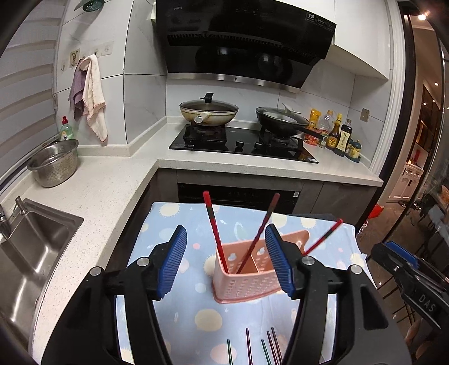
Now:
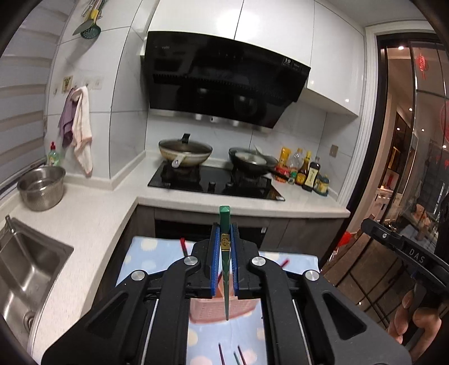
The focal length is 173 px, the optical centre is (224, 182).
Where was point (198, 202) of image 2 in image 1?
[225, 162]
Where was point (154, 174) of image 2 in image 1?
[176, 137]
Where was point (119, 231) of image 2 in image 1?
[135, 197]
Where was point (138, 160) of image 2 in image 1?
[159, 126]
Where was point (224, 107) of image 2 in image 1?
[247, 65]
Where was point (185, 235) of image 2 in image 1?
[212, 199]
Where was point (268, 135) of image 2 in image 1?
[296, 95]
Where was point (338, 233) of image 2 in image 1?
[370, 203]
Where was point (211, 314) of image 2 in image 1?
[240, 292]
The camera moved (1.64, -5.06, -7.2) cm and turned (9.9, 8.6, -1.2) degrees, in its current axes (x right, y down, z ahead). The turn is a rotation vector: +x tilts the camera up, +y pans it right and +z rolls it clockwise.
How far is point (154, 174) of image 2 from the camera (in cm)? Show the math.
In image 1: (176, 137)
Lens distortion: too large to triangulate
Depth by eye ≈ 93.8 cm
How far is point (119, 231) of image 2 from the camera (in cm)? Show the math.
In image 1: (135, 197)
Lens distortion: too large to triangulate
Depth by eye ≈ 49.7 cm
